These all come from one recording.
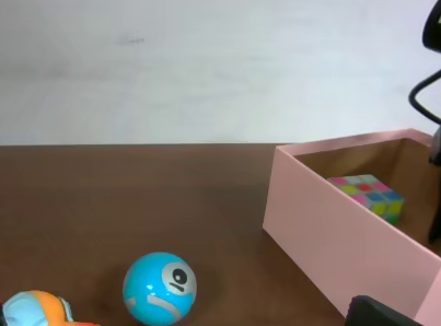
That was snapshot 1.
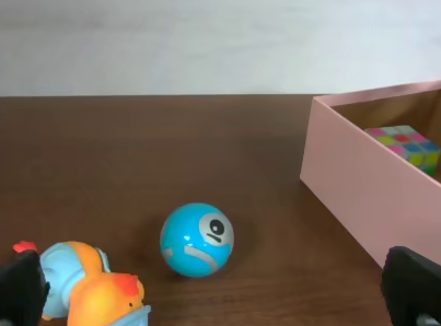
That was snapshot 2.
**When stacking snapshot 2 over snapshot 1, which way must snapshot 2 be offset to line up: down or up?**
down

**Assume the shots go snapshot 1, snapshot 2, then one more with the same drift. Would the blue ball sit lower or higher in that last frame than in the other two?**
higher

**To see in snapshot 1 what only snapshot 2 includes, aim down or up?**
down

